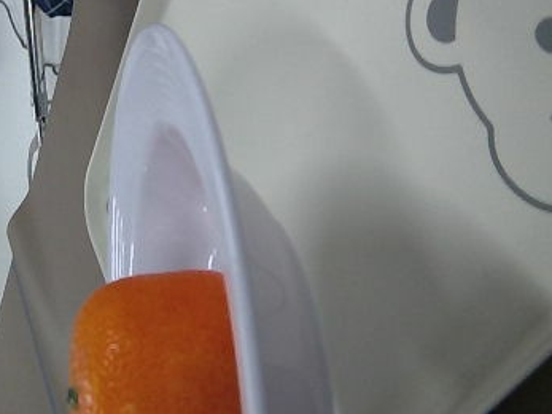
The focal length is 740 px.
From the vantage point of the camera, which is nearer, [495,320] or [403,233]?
[495,320]

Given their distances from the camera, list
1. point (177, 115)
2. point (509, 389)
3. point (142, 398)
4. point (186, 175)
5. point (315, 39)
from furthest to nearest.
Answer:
point (315, 39), point (186, 175), point (177, 115), point (509, 389), point (142, 398)

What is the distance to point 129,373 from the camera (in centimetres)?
17.4

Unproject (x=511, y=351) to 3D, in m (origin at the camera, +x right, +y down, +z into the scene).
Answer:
(0.068, 0.041, 0.229)

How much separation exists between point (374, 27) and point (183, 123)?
0.08m

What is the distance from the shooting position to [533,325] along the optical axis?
8.74 inches

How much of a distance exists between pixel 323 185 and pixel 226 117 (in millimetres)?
78

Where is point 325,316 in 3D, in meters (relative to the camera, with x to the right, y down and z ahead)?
(0.019, 0.043, 0.299)

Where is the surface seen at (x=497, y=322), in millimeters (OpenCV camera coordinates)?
(65, 34, 232)

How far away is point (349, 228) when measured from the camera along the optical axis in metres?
0.28

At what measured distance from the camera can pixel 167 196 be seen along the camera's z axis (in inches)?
10.73

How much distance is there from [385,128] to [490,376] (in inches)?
3.41

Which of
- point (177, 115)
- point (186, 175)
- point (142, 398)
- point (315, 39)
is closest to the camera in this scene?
point (142, 398)

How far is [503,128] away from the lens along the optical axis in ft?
0.73

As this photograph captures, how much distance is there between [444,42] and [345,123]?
54mm

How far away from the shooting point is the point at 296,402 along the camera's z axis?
0.558 feet

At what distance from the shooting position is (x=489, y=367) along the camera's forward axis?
0.775 ft

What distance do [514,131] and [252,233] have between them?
86 mm

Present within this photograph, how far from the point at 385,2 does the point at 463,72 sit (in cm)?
4.3

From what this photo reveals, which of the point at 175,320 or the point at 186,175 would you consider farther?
the point at 186,175

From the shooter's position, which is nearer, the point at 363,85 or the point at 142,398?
the point at 142,398

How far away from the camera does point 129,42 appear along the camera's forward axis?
0.41m

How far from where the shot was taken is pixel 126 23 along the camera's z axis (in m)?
0.43
